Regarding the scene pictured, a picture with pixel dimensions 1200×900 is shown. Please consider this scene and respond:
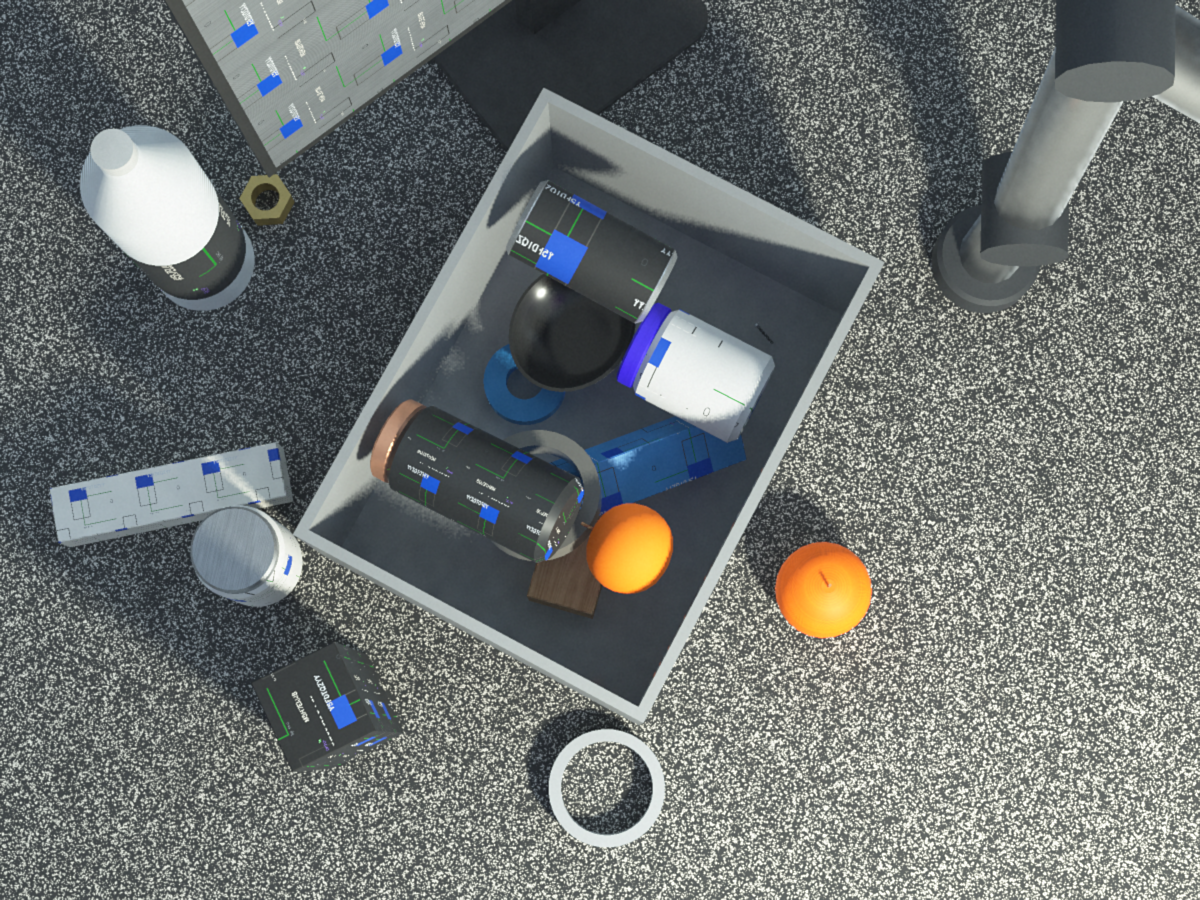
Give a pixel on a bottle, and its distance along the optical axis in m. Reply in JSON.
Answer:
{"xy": [166, 216], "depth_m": 1.389}

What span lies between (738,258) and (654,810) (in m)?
0.47

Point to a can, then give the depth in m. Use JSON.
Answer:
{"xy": [591, 251], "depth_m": 1.450}

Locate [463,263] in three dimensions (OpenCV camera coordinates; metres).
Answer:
(-0.107, -0.147, 1.481)

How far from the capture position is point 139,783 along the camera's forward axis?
5.135 feet

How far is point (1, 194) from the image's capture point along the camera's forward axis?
164.3 cm

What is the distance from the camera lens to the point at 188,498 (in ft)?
5.13

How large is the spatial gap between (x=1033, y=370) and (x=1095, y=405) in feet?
0.20

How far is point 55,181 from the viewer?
64.77 inches

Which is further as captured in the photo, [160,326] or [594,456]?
[160,326]

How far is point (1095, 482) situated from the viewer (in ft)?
5.26

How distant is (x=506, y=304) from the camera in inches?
63.97

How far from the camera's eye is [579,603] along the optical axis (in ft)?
5.02

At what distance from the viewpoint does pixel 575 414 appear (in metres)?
1.61

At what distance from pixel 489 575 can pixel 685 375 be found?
0.838ft

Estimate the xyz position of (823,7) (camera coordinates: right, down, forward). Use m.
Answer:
(0.198, -0.392, 1.670)

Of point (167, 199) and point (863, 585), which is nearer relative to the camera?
point (167, 199)

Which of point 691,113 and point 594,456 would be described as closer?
point 594,456

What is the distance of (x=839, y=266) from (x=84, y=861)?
30.95 inches
